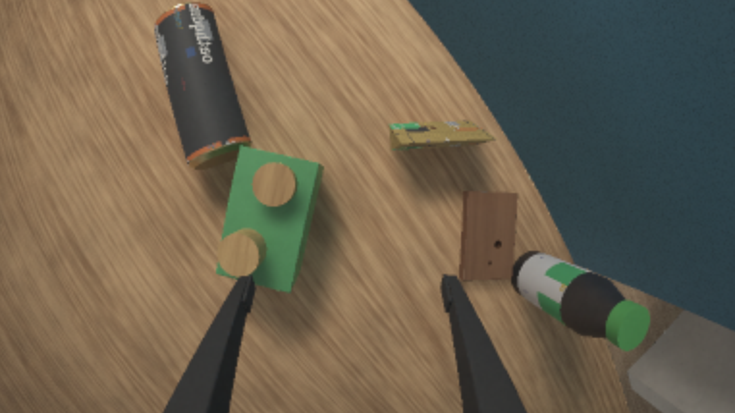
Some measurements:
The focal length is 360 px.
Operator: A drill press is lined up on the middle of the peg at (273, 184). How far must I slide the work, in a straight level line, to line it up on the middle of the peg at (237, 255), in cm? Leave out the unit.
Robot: 4.8
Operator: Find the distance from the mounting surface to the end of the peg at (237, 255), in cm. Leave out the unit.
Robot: 2.3
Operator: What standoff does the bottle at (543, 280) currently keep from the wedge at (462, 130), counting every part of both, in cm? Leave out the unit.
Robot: 11.0
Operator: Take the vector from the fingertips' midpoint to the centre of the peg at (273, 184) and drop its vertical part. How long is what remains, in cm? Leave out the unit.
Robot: 6.1
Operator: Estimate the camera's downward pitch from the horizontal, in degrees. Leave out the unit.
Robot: 84
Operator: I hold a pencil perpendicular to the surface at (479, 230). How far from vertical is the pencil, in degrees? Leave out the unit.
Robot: 0
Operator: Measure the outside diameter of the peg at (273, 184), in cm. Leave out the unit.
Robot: 2.7
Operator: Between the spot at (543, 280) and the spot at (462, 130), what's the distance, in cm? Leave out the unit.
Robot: 13.5
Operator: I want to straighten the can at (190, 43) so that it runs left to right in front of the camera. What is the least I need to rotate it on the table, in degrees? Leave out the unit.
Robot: 72
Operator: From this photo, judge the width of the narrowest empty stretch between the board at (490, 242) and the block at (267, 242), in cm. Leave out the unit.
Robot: 12.0
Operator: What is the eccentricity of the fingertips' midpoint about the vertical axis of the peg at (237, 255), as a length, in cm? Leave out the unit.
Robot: 6.7
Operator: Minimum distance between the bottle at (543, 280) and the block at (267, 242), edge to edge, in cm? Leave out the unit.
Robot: 18.7
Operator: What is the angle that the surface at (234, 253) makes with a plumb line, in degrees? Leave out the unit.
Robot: 90
